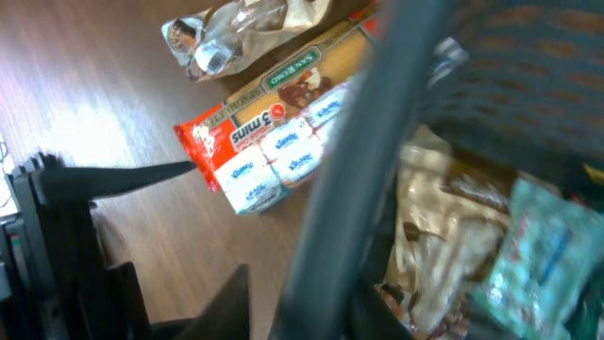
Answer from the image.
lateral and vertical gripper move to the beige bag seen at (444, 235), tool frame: 5.3 inches right, 4.1 inches down
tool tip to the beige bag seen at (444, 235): 9.3 inches
